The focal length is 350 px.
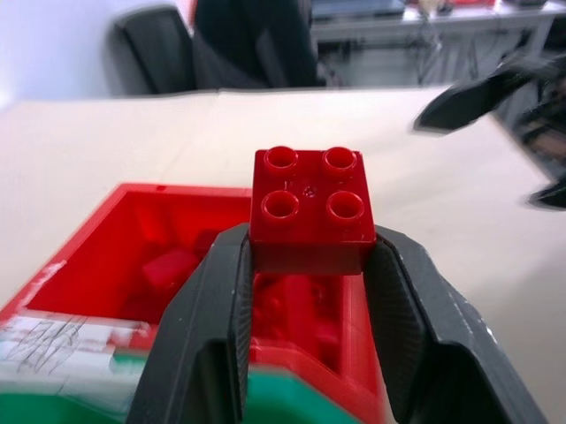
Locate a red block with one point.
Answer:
[311, 209]

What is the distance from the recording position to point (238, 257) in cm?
7.4

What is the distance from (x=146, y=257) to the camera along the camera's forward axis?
0.267 metres

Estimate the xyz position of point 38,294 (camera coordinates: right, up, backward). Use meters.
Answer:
(-0.127, -0.043, -0.180)

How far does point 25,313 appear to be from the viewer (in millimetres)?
168

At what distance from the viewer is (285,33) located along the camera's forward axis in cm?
84.5

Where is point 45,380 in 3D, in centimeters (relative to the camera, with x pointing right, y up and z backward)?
(-9.6, -6.8, -14.0)

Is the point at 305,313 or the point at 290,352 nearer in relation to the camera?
the point at 290,352

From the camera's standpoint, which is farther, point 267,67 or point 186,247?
point 267,67

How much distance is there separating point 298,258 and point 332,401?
0.070 metres

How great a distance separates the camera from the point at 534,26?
1.109m

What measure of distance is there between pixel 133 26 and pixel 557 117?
953mm

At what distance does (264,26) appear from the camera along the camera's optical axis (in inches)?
33.14

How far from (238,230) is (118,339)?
0.099 meters

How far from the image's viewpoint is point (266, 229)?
0.086 m

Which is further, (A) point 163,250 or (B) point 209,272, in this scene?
(A) point 163,250

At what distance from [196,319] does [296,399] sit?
0.084 meters

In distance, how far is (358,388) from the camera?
5.20 inches
